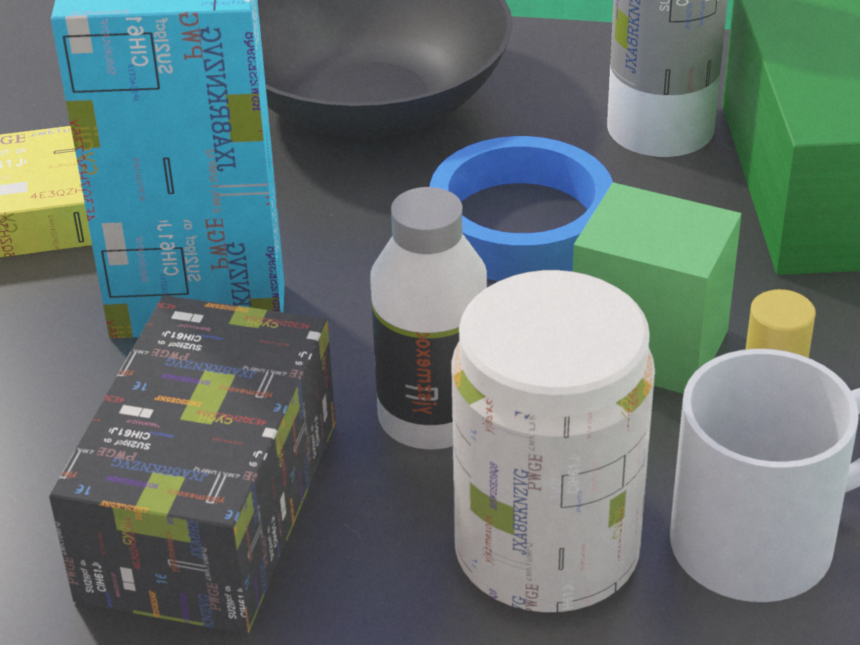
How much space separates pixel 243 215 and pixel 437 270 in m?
0.119

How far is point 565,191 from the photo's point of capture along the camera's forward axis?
94.8 centimetres

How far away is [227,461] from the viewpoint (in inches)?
27.84

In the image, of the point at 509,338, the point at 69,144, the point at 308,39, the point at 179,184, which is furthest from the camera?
the point at 308,39

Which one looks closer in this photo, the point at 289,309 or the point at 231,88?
the point at 231,88

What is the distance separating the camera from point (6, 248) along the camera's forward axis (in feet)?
2.993

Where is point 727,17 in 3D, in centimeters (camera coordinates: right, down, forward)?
(39.1, -40.1, 232.5)

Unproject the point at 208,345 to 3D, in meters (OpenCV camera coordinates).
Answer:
(-0.095, 0.010, 0.762)

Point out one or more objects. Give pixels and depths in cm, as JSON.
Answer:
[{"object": "block", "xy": [666, 271], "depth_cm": 78.6}]

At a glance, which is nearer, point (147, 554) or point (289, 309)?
point (147, 554)

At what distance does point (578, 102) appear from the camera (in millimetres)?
1015

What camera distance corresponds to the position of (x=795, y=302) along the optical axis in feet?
2.495

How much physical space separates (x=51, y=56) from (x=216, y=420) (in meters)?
0.417

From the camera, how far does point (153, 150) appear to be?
794 mm

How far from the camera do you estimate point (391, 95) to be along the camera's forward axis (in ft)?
3.337

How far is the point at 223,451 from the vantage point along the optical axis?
0.712 m

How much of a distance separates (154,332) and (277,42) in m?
0.315

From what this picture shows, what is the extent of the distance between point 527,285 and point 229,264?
0.198 metres
